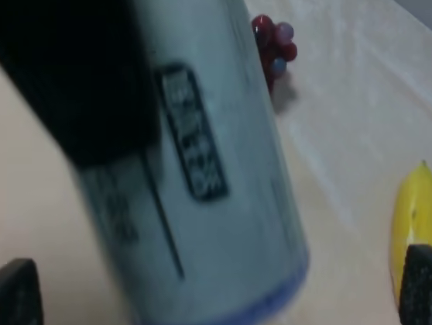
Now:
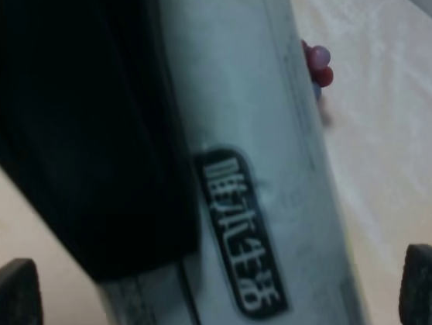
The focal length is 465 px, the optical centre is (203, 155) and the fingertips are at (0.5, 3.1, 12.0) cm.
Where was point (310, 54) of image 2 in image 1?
[274, 30]
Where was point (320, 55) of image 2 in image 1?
[284, 30]
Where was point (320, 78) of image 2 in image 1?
[285, 53]
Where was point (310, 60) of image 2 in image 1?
[274, 35]
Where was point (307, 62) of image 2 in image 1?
[272, 37]
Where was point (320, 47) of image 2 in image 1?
[284, 23]
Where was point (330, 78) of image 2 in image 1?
[294, 53]
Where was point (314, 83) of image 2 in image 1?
[279, 58]
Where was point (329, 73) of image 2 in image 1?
[293, 48]
